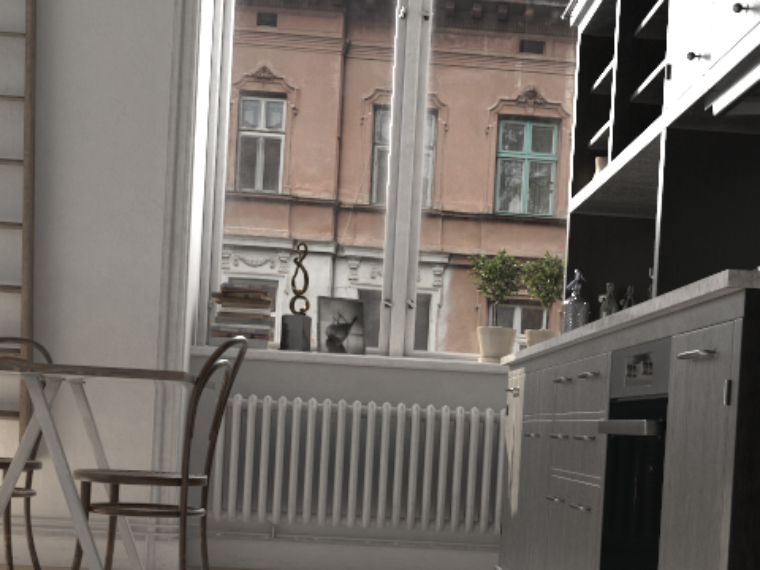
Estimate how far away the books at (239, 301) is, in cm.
616.3
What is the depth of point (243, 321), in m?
6.155
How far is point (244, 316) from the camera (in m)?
6.153
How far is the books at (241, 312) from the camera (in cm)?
617.0
